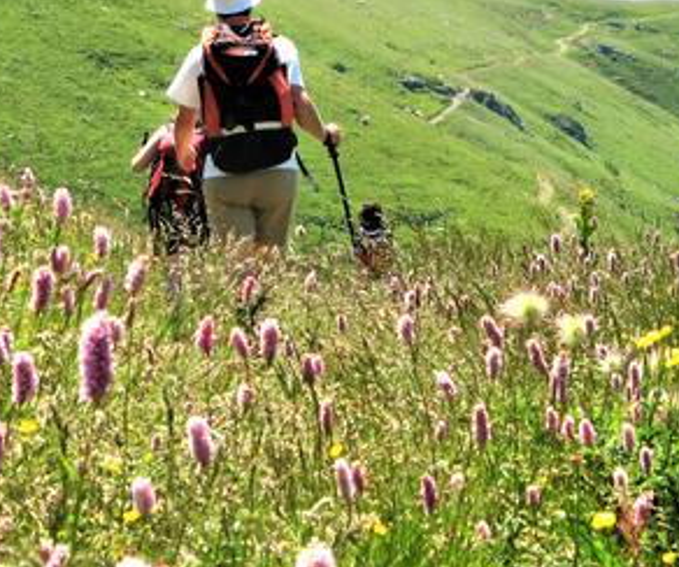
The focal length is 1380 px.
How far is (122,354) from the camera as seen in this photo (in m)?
5.20

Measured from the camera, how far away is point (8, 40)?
242 feet

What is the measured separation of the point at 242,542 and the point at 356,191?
7230 centimetres

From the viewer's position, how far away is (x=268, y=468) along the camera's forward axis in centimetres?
487

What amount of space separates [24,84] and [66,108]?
2.72 meters

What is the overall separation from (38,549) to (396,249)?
948 centimetres

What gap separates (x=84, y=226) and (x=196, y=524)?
7.89 meters

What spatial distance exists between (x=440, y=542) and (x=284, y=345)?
1.74m

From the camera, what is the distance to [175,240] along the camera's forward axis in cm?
1056

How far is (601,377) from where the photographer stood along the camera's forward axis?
25.3 ft

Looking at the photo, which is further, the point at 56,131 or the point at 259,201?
the point at 56,131

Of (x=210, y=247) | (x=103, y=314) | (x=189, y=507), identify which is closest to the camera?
(x=103, y=314)

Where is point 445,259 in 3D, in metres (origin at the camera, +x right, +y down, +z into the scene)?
(0.92, -0.22, 12.15)

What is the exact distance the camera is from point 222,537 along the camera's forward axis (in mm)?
4424

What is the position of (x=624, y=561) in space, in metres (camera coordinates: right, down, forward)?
(1.24, 1.21, 6.14)

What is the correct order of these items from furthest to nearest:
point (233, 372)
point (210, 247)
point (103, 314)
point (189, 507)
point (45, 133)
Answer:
1. point (45, 133)
2. point (210, 247)
3. point (233, 372)
4. point (189, 507)
5. point (103, 314)

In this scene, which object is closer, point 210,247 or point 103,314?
point 103,314

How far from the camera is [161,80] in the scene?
7657cm

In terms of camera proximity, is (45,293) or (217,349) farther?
(217,349)

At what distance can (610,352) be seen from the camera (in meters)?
7.54

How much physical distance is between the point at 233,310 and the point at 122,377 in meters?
2.90

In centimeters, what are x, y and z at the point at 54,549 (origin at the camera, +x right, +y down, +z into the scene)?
(-68, 63, 326)

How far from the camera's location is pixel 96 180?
62277 millimetres
